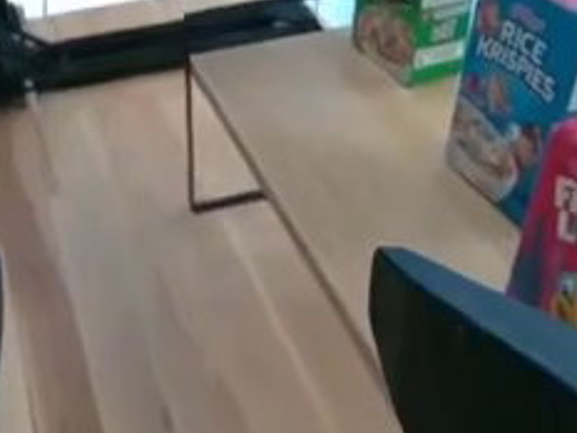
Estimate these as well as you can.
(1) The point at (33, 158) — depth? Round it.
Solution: 29 inches.
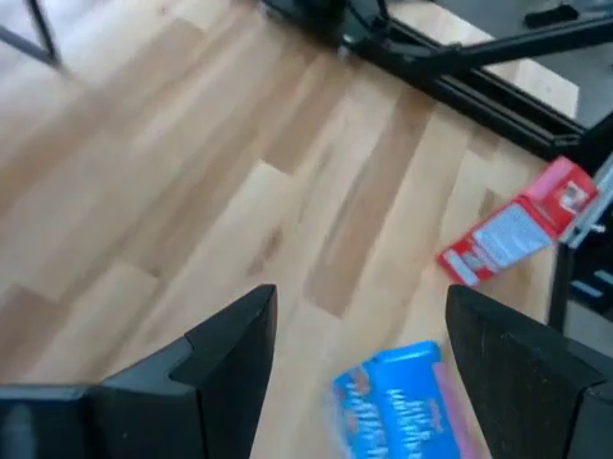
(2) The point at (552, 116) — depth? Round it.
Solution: 20 inches.
